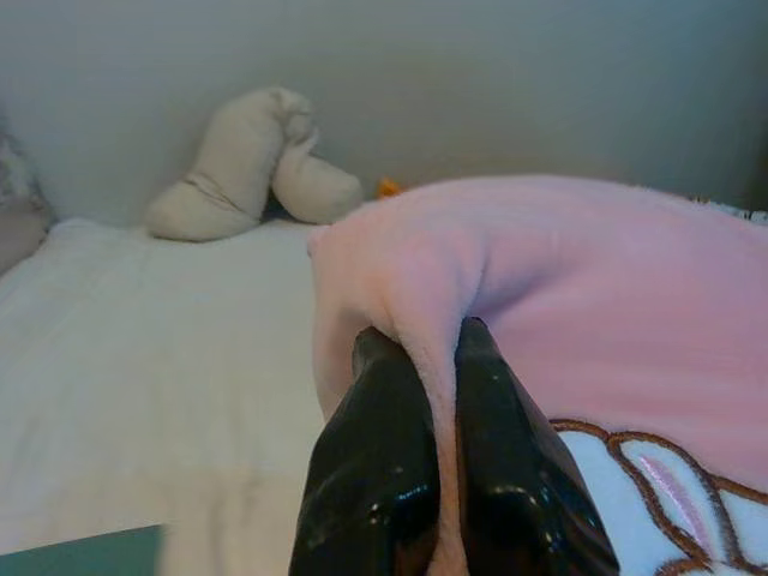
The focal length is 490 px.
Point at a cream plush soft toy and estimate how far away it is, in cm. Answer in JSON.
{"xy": [259, 141], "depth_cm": 98.7}
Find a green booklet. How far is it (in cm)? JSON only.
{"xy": [129, 552], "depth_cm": 36.5}
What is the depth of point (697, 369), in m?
0.117
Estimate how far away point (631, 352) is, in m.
0.117
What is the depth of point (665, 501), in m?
0.091
